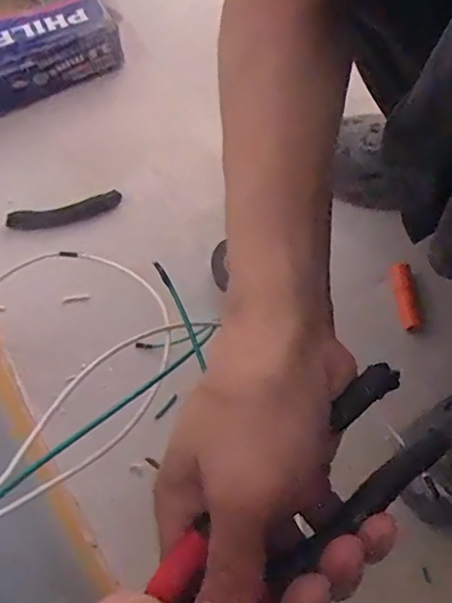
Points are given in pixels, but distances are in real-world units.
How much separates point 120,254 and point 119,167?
12.6 cm

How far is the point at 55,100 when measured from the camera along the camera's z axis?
0.744 metres

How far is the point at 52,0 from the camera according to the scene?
27.54 inches

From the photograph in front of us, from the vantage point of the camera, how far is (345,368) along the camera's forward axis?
0.222 m

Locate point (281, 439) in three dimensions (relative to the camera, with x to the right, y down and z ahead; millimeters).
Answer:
(20, 50, 192)

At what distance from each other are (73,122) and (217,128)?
179 millimetres

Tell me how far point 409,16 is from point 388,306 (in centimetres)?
36.4

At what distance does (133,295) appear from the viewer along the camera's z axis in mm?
623

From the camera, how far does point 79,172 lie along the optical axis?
680 millimetres

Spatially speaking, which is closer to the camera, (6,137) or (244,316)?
(244,316)

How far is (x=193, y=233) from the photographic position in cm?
64.0

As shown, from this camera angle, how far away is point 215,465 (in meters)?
0.192

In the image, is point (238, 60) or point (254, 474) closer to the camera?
point (254, 474)

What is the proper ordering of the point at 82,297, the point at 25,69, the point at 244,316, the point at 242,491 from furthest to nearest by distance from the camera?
the point at 25,69
the point at 82,297
the point at 244,316
the point at 242,491

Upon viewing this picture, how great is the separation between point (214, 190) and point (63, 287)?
0.206 metres

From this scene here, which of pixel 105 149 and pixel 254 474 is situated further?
pixel 105 149

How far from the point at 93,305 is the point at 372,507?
46.2cm

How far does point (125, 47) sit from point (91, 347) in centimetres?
39.6

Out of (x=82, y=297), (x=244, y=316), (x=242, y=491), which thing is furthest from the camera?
(x=82, y=297)

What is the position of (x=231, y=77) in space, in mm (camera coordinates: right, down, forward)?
(4, -119, 302)

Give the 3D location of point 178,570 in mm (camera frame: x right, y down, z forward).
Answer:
(-18, 104, 208)

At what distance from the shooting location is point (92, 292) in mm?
621

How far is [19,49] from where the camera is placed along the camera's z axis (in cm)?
68.1
